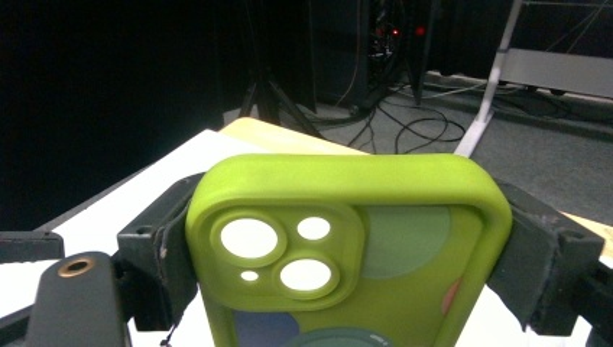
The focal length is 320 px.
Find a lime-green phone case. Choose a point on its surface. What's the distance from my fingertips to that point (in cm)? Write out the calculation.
Where the fingertips would meet: pixel (330, 190), depth ≈ 11.2 cm
Lime-green phone case: pixel (346, 243), depth ≈ 7.2 cm
Ahead = object depth − fingertip depth = 7.2 − 11.2 = -4.0 cm
Right of the fingertips ≈ 0.0 cm
Down from the fingertips ≈ 1.0 cm
Total distance = √(ahead² + right² + down²) = √((-4.0)² + 0.0² + 1.0²) = 4.1 cm
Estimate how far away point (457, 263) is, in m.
0.078
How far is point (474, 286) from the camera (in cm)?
7.9
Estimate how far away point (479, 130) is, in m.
1.542
